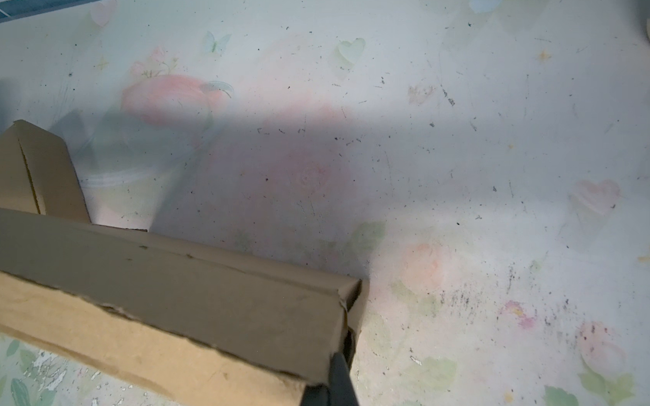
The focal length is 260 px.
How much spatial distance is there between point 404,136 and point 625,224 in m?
0.216

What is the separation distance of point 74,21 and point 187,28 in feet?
0.735

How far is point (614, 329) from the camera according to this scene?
0.224m

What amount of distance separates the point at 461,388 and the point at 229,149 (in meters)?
0.353

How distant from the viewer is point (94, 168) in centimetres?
37.9

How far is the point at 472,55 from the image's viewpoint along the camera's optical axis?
0.306 metres

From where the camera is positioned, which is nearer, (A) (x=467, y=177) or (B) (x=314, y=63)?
(A) (x=467, y=177)

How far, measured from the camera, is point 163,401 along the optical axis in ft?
0.939

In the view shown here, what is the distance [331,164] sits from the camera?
30.9 centimetres

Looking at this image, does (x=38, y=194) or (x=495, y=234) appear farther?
(x=38, y=194)

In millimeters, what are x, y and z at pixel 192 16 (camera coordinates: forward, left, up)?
(405, 197, 260)

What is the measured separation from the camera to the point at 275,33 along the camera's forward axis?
0.367m

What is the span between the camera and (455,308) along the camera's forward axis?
9.88 inches

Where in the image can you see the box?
(149, 296)

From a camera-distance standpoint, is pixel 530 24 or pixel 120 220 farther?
pixel 120 220

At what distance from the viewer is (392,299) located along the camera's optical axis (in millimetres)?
264

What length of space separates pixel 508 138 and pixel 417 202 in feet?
0.368

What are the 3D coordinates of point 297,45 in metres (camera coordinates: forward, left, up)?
(0.356, 0.036, 0.193)
